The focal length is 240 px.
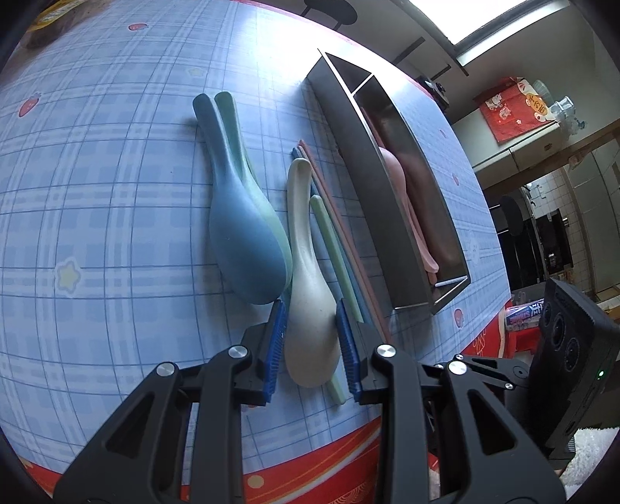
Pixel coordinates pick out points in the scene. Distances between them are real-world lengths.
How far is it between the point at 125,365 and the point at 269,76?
268 mm

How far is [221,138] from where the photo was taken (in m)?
0.130

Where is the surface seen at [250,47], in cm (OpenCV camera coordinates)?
(-7.0, -23.8, 20.1)

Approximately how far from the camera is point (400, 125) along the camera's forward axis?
0.235 metres

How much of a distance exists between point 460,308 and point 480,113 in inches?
75.19

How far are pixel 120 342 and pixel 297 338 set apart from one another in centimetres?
9.5

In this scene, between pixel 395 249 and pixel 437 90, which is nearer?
pixel 395 249

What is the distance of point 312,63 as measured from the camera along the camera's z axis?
0.251 meters

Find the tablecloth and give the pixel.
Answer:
(97,194)

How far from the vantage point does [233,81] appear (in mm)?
171

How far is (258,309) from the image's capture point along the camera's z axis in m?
0.130

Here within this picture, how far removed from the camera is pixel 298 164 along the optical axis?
15.8 centimetres

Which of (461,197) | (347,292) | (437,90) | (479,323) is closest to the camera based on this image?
(347,292)

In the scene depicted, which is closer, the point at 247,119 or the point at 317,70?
the point at 247,119

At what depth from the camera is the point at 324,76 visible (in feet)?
0.669

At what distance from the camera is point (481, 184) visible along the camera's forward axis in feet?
5.349

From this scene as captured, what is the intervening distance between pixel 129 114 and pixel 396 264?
0.764 feet

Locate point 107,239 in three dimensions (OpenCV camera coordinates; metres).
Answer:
(-0.108, -0.005, 0.093)
